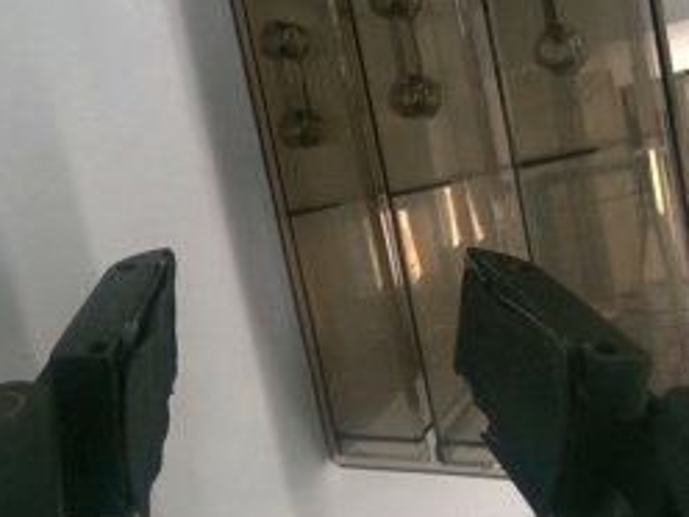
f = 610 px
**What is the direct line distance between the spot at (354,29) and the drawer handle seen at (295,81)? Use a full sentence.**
A string stretched from the spot at (354,29) to the drawer handle seen at (295,81) would measure 2.2 cm.

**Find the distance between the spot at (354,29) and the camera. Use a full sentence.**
The range from the camera to the spot at (354,29) is 16.6 cm.

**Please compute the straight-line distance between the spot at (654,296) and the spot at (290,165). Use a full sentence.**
Measured in 3D, the distance from the spot at (654,296) to the spot at (290,165) is 10.0 cm.

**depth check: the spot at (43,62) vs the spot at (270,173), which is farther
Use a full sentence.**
Between the spot at (43,62) and the spot at (270,173), the more distant from the lens is the spot at (270,173).

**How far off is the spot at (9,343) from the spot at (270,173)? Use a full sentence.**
The spot at (270,173) and the spot at (9,343) are 9.6 cm apart.

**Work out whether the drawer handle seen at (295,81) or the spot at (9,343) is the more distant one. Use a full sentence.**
Seen from the camera, of the drawer handle seen at (295,81) and the spot at (9,343) the further one is the drawer handle seen at (295,81).

